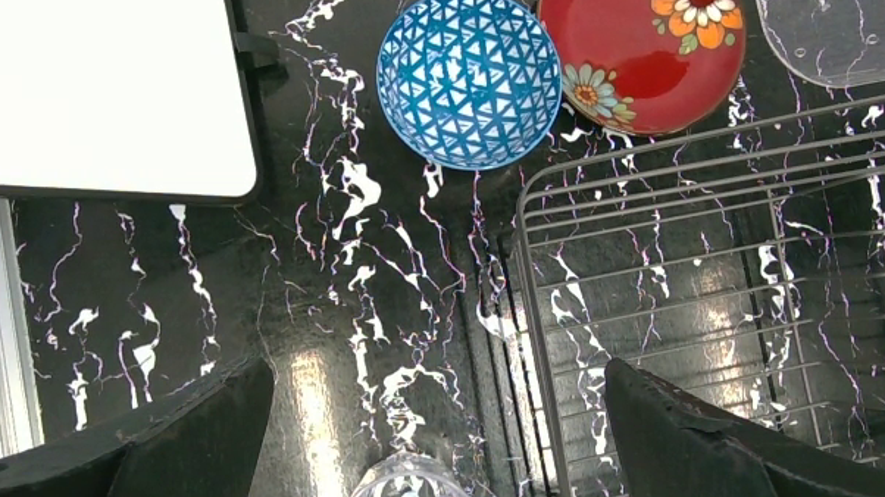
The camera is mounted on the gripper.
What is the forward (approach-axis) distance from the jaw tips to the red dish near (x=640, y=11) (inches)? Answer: Close to 14.0 inches.
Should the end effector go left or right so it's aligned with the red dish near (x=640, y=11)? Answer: I'm going with right.
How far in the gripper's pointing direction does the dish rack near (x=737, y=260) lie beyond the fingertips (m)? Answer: Around 0.216 meters to go.
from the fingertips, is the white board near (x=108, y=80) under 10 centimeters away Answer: no
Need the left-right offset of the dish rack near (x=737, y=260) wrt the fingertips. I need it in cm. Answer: Should be 21.9 centimeters right.
